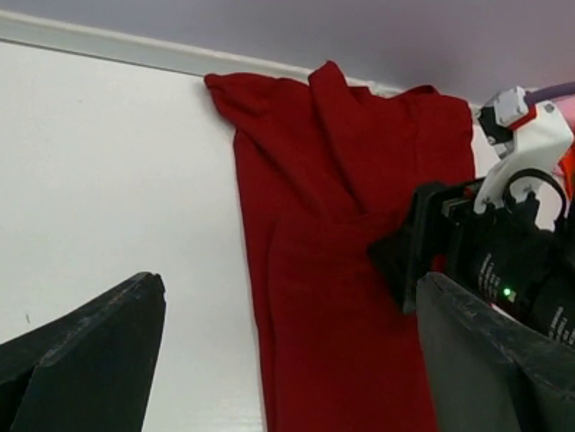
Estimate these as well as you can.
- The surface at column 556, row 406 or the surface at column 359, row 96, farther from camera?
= surface at column 359, row 96
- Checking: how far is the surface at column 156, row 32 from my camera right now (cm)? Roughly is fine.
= 55
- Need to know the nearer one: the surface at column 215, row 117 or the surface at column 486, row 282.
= surface at column 486, row 282
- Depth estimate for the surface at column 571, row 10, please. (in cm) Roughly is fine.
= 55
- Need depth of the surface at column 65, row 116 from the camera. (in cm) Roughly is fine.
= 48
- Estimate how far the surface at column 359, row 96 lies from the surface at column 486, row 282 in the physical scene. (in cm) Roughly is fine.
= 29
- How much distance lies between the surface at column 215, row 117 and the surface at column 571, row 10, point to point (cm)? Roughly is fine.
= 37
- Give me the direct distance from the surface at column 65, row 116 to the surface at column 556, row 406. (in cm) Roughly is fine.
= 48
